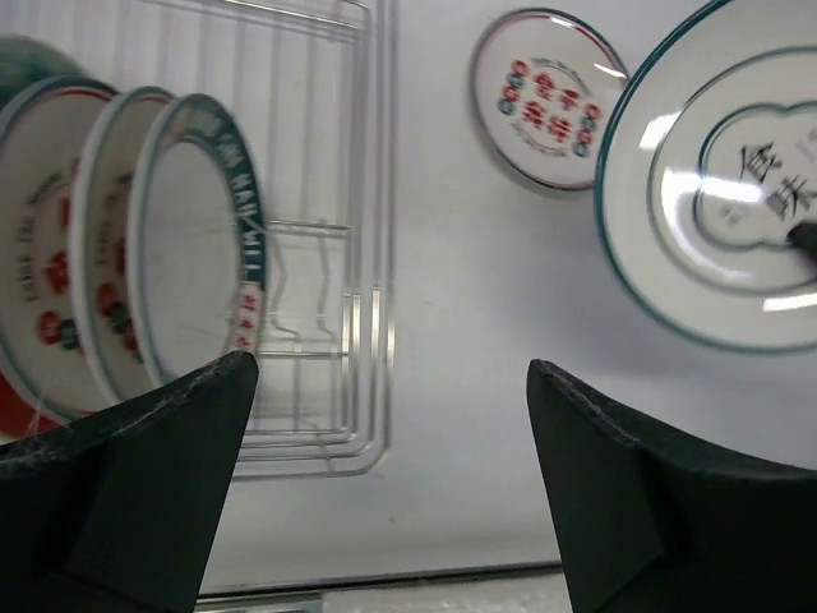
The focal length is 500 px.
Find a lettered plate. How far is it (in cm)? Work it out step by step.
Pixel: (115, 141)
Opposite edges: (104, 393), (125, 94)
Apparent span = sqrt((125 - 104)^2 + (393 - 94)^2) = 300 px
True span: about 14.6 cm
Distance from the camera = focal length * true span / apparent span = 500 * 14.6 / 300 = 24.3 cm
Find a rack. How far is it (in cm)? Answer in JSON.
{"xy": [304, 73], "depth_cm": 45.4}
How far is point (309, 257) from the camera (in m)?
0.43
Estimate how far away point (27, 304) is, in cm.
23.9
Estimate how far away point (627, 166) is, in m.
0.30
